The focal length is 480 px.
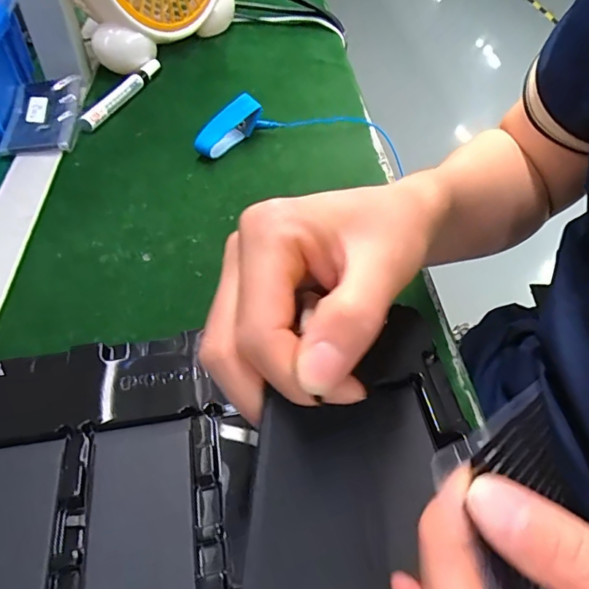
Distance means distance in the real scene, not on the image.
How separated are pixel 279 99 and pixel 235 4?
0.21m

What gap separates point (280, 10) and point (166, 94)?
0.25m

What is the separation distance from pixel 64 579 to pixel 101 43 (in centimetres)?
49.3

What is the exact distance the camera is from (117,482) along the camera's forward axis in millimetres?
234

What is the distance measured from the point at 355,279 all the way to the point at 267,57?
52.6cm

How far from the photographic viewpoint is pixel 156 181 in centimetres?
41.2

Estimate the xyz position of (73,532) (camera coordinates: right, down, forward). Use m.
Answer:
(-0.101, 0.109, 0.221)

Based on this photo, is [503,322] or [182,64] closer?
[503,322]

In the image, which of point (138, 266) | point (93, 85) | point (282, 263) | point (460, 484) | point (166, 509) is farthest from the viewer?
point (93, 85)

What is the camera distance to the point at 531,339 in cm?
35.7

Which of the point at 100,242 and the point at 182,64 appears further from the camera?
the point at 182,64

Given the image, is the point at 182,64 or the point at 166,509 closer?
the point at 166,509

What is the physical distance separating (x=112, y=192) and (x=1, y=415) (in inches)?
8.25

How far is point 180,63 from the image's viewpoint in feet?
1.80

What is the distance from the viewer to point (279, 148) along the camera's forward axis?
0.45m

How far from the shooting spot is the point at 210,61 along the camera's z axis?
0.55 m

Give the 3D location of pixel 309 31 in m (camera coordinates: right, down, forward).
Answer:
(0.020, -0.361, 0.648)

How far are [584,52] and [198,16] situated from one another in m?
0.47

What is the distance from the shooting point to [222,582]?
8.24 inches

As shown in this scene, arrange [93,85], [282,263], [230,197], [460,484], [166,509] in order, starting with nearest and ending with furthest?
1. [460,484]
2. [282,263]
3. [166,509]
4. [230,197]
5. [93,85]

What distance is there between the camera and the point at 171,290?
13.00 inches

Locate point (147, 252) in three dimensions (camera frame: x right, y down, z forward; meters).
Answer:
(-0.110, -0.031, 0.356)

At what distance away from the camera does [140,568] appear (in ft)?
0.70
